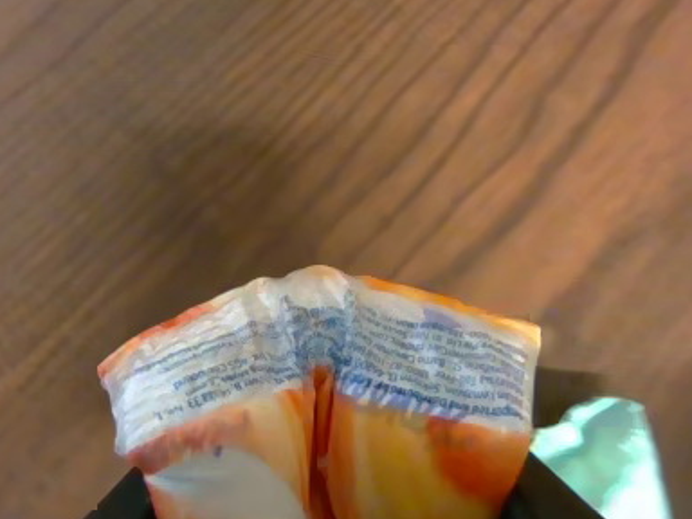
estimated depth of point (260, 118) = 201 millimetres.
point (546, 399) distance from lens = 178 millimetres.
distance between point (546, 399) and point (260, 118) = 130 millimetres.
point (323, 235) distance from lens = 190 millimetres.
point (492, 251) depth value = 191 millimetres.
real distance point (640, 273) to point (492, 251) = 48 millimetres.
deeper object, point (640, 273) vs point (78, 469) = Point (640, 273).
